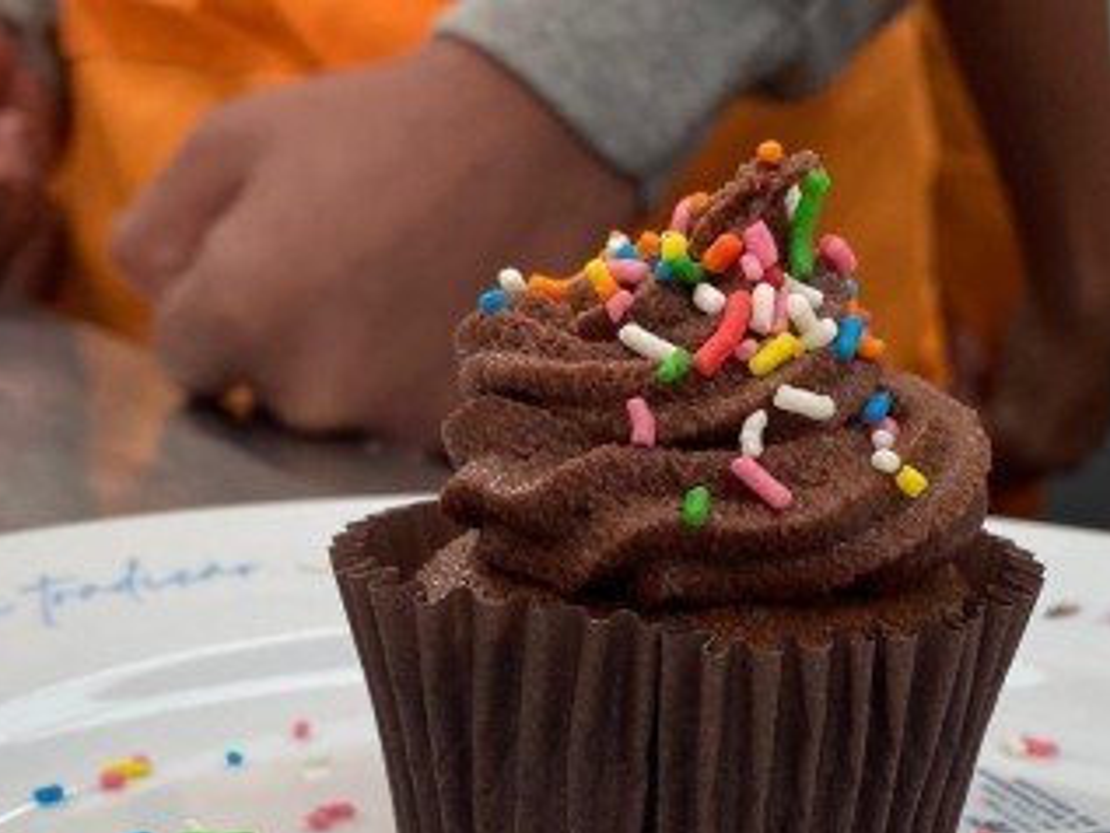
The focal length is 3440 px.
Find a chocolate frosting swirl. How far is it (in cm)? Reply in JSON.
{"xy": [639, 491], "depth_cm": 30.9}
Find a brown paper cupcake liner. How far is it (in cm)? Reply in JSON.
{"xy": [670, 785], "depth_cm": 31.3}
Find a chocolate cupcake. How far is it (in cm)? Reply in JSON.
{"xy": [691, 631], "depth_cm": 30.6}
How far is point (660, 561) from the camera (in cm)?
30.9
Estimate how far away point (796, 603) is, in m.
0.31
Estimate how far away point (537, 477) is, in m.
0.31
